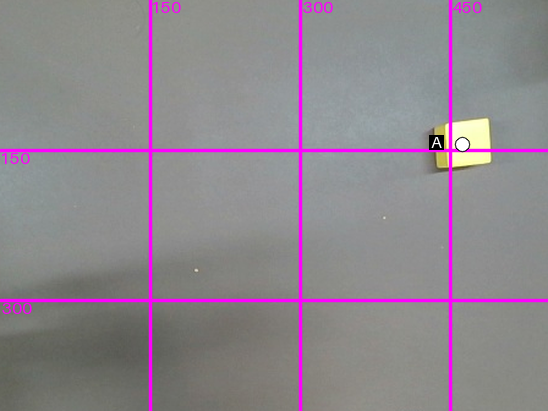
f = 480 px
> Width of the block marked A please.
Approximately 6.2 centimeters
